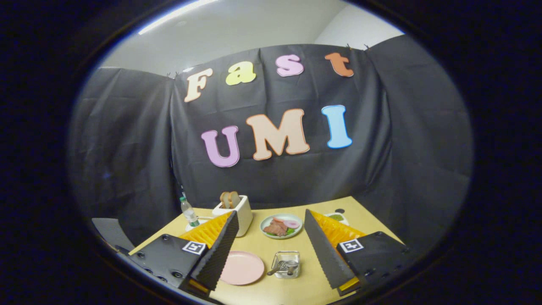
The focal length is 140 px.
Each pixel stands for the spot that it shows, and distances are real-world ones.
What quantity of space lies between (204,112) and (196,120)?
0.094 m

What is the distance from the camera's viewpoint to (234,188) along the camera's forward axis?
0.915m

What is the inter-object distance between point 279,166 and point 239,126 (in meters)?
0.386

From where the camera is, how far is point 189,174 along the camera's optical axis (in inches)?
36.27

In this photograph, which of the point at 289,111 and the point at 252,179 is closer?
the point at 289,111

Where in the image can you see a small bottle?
[189, 211]

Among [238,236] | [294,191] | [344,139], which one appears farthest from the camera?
[294,191]

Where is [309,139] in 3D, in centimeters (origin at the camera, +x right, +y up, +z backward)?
(21.6, 13.4, -82.2)

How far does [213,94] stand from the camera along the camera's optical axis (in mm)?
826

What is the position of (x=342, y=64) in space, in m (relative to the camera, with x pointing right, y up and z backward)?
(0.510, 0.797, -0.694)

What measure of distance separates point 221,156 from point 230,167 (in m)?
0.106

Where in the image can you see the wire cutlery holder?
[288,263]

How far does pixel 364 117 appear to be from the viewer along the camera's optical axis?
28.74 inches

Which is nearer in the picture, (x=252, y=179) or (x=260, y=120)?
(x=260, y=120)

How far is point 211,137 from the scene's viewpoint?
87.2 centimetres

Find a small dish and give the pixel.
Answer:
[337,217]

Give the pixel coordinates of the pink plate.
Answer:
(241,267)

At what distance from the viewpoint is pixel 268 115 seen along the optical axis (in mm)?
816

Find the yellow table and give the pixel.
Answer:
(271, 292)

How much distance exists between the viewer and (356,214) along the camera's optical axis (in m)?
0.595

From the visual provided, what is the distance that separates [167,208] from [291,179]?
102.8 cm

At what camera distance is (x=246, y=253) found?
409mm
